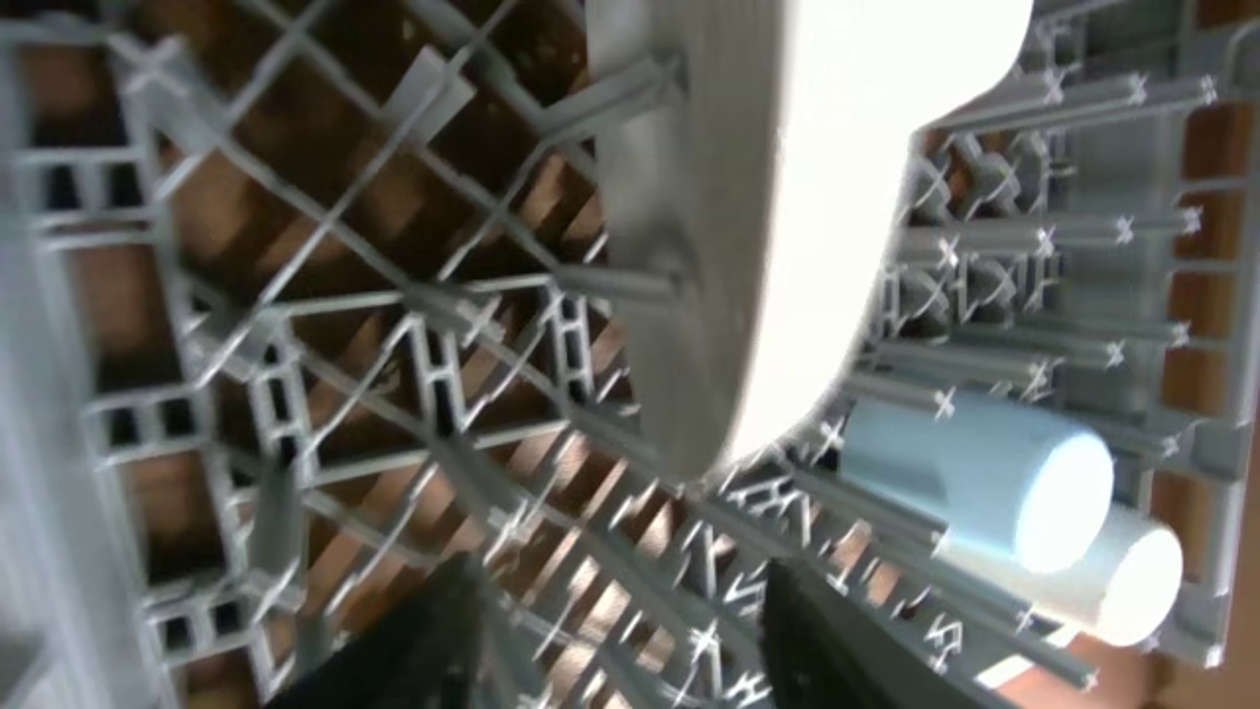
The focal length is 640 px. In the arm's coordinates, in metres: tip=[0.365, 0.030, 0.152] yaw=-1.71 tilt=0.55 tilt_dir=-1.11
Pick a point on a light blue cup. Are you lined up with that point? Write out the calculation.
Light blue cup: at (977, 483)
Spot straight below the gripper: (442, 408)
Offset right in the picture ~ 0.181 m
Offset up in the picture ~ -0.031 m
Picture right, in the arm's axes = (cos(yaw), sin(yaw)) = (cos(-1.71), sin(-1.71)) = (-0.139, -0.990)
Picture up, in the arm's axes = (-sin(yaw), cos(yaw)) = (0.990, -0.139)
Move = offset right * picture right + offset up * picture up = 0.181 * (-0.139, -0.990) + (-0.031) * (0.990, -0.139) = (-0.056, -0.175) m
Target = tip + move = (0.365, 0.030) + (-0.056, -0.175) = (0.309, -0.145) m
Length of the move = sqrt((-0.056)**2 + (-0.175)**2) = 0.184 m
Lined up (within 0.02 m)? 0.184 >= 0.02, so no
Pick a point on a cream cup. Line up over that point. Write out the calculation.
Cream cup: at (1123, 572)
Spot straight below the gripper: (442, 408)
Offset right in the picture ~ 0.261 m
Offset up in the picture ~ -0.077 m
Picture right, in the arm's axes = (cos(yaw), sin(yaw)) = (cos(-1.71), sin(-1.71)) = (-0.139, -0.990)
Picture up, in the arm's axes = (-sin(yaw), cos(yaw)) = (0.990, -0.139)
Move = offset right * picture right + offset up * picture up = 0.261 * (-0.139, -0.990) + (-0.077) * (0.990, -0.139) = (-0.113, -0.248) m
Target = tip + move = (0.365, 0.030) + (-0.113, -0.248) = (0.252, -0.218) m
Length of the move = sqrt((-0.113)**2 + (-0.248)**2) = 0.273 m
Lined up to begin with (within 0.02 m)? 0.273 >= 0.02, so no
